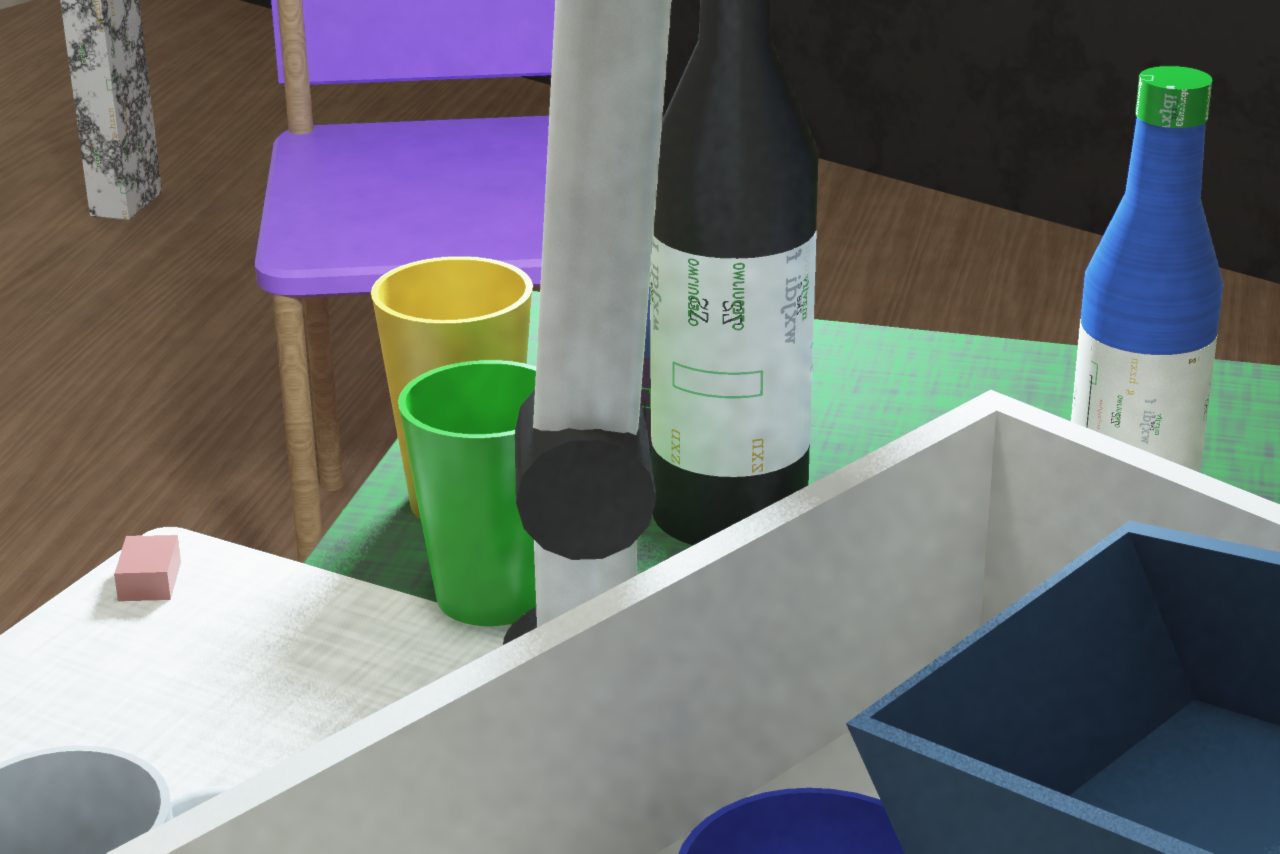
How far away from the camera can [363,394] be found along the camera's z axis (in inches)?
113.91

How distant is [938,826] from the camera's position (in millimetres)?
699

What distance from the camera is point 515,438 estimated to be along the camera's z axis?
0.883 metres

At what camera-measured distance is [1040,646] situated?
0.745m

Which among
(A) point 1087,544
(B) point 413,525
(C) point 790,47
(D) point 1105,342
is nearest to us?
(A) point 1087,544

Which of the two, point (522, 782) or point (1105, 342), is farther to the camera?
point (1105, 342)

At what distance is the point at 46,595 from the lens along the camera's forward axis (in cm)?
246.0

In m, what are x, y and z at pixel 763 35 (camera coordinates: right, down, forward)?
(0.053, -0.169, 0.942)

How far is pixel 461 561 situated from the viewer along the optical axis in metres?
0.957

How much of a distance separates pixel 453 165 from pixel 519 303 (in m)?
1.379

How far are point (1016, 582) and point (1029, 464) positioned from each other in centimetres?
5.8

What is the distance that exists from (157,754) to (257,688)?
0.189ft

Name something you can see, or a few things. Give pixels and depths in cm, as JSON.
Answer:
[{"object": "block", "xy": [147, 568], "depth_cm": 99.3}, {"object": "bottle", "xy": [1154, 285], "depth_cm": 94.0}]

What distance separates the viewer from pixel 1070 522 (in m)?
0.888

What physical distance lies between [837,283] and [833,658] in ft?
7.715

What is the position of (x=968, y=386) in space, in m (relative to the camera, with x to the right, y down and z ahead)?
(0.178, -0.022, 1.181)

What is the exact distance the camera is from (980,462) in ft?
2.958

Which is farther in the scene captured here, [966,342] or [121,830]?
[966,342]
